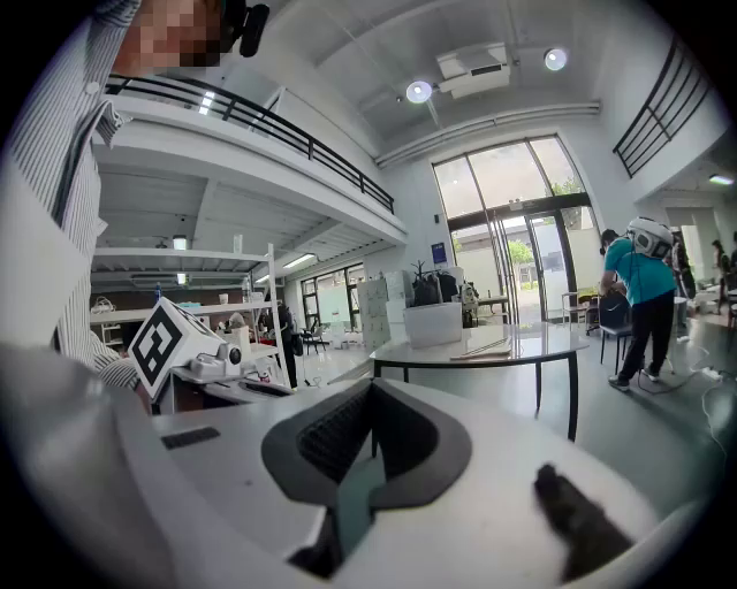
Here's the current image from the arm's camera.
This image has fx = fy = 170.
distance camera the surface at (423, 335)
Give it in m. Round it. 1.0 m
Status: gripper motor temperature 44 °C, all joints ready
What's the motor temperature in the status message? 44 °C
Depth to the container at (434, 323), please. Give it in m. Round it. 1.0 m
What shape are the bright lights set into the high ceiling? The lights on the high ceiling are round.
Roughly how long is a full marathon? About 42.2 kilometres
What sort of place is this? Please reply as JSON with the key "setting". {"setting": "indoor workshop or lab"}
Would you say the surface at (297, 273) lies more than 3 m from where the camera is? yep
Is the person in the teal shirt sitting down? No, they're standing.
